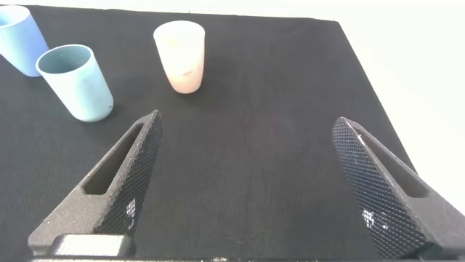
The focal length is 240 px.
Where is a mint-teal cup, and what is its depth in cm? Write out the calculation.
Location: (77, 82)
Opposite edges: (59, 97), (98, 66)
Apparent size = √((98 − 59)² + (97 − 66)²) = 50 px
True size ≈ 7.1 cm
Depth = focal length × true size ÷ apparent size = 240 × 7.1 ÷ 50 = 34.1 cm
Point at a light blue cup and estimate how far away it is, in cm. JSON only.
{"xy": [20, 38], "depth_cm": 38.6}
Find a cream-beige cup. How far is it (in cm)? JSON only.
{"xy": [180, 54], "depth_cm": 35.7}
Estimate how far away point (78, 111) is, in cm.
35.6
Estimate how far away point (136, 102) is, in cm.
41.2
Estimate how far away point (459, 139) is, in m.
0.380
